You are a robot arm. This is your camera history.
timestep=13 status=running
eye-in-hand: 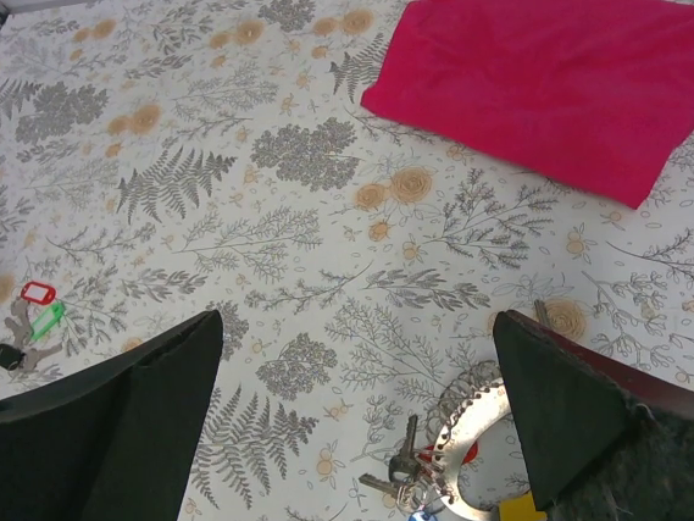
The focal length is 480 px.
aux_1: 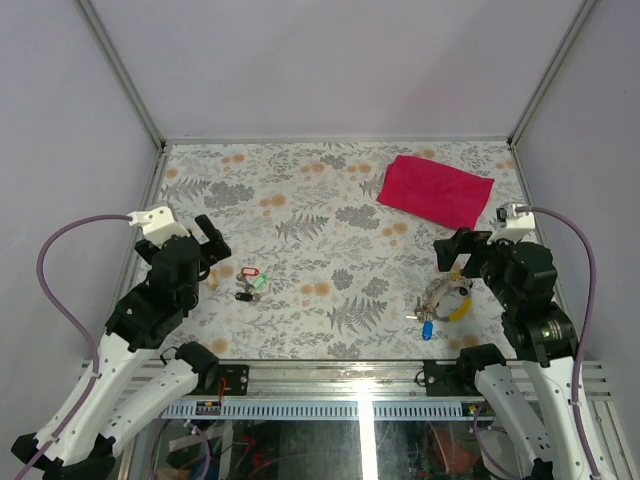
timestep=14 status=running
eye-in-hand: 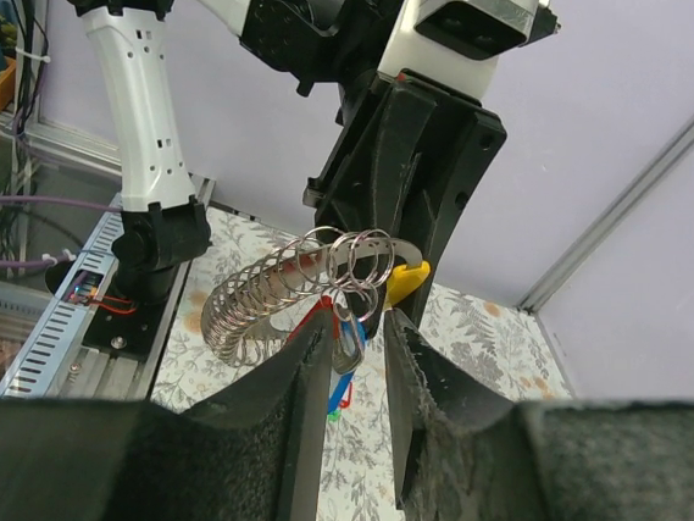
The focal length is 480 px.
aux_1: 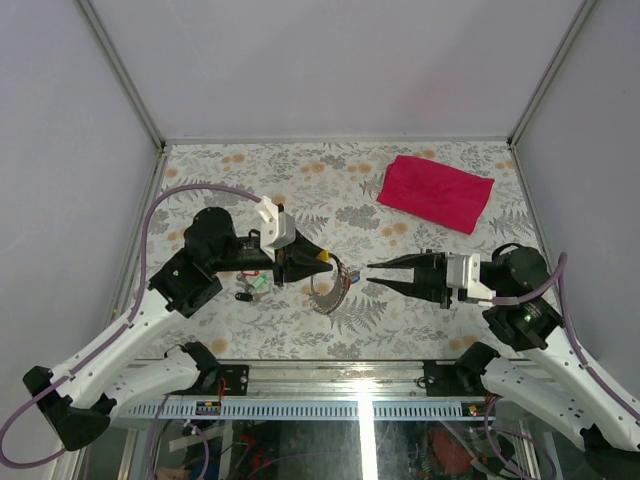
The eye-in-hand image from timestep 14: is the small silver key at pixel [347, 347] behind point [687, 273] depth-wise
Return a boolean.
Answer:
false
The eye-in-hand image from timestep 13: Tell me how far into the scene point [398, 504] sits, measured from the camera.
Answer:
Around 35.8 centimeters.
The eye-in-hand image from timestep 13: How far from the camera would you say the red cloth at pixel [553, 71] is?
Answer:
It's roughly 43.5 centimeters from the lens.
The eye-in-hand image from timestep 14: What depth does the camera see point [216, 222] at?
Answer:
Roughly 77.7 centimeters.
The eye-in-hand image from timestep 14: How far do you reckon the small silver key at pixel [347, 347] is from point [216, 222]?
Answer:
Somewhere around 64.3 centimeters.
